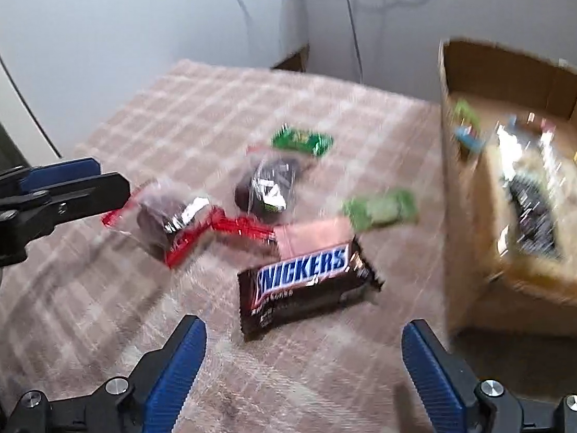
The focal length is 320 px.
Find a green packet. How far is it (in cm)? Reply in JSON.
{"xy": [393, 206], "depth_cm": 20.1}
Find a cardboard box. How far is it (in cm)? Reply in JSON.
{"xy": [501, 81], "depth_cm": 24.4}
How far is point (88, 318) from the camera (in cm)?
18.1
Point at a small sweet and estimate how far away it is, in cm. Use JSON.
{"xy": [335, 277], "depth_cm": 16.1}
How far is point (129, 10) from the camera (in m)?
0.32
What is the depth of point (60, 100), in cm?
30.1
